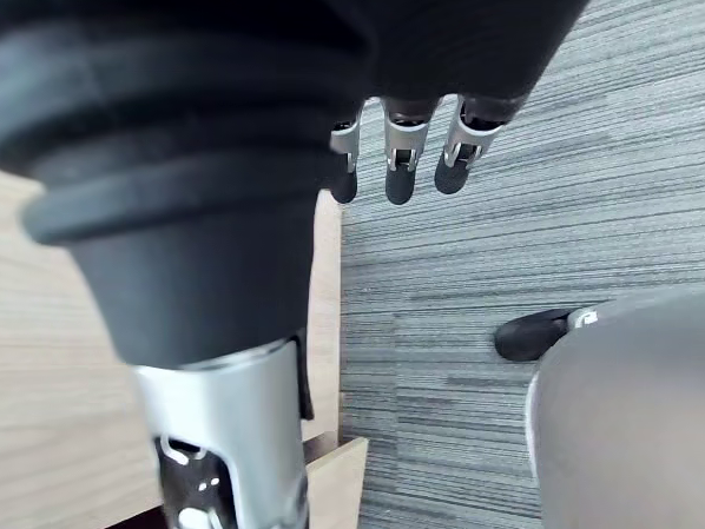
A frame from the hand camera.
Seen from the camera, the surface at (460, 336) lies at a depth of 589 mm.
Looking through the camera, the surface at (169, 511) is about 61 mm away.
The photo places the surface at (51, 253) at a depth of 262 mm.
The surface at (700, 64) lies at roughly 505 mm from the camera.
